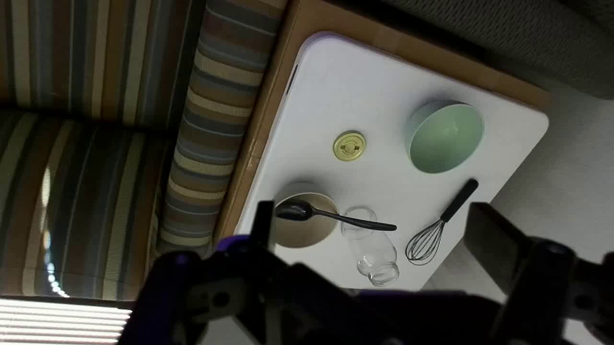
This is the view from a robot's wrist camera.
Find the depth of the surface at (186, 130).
about 27.7 in

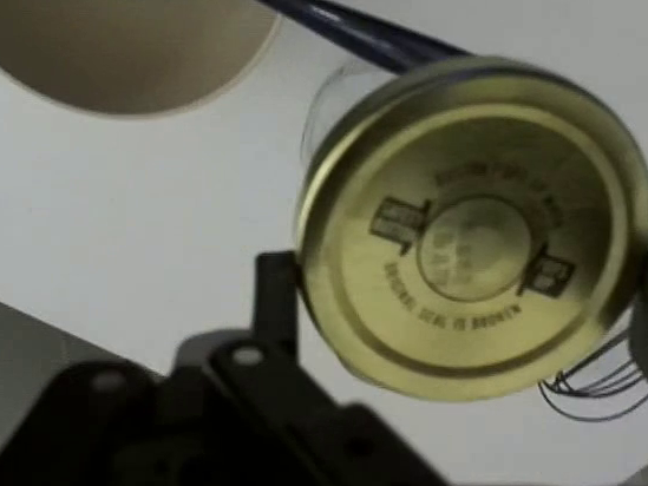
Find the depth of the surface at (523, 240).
about 6.6 in

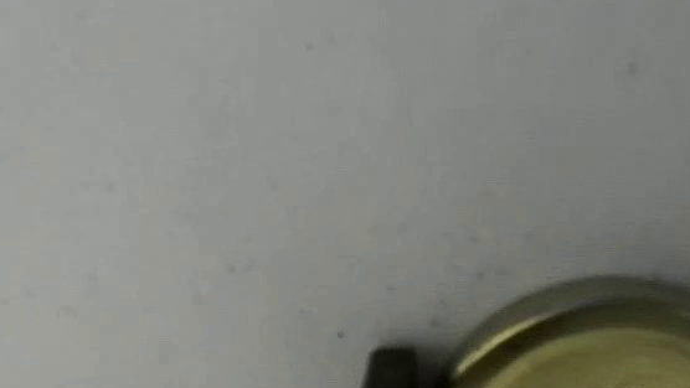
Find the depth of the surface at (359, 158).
about 6.0 in

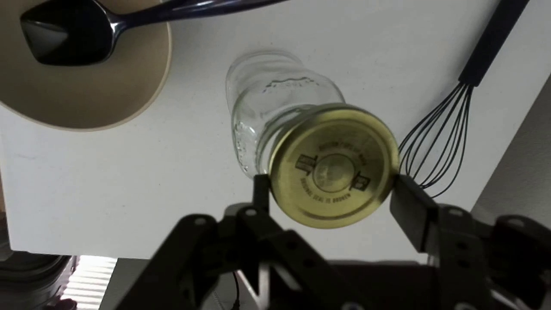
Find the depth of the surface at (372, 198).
about 6.7 in

